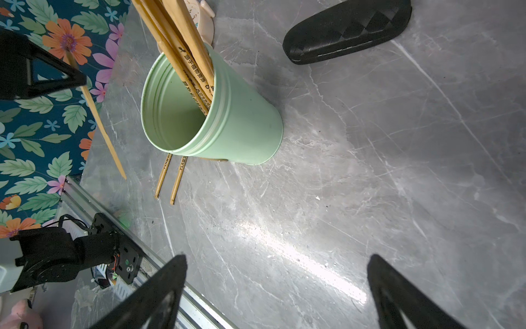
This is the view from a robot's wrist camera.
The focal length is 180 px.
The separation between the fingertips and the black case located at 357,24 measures 27.2 centimetres.
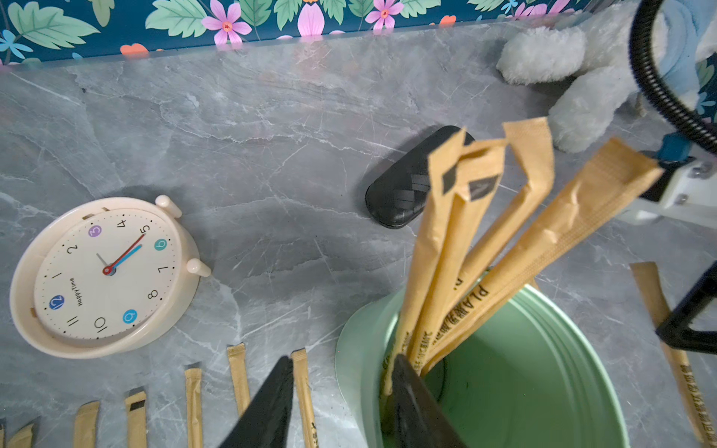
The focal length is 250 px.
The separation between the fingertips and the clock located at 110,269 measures 22.8 centimetres.
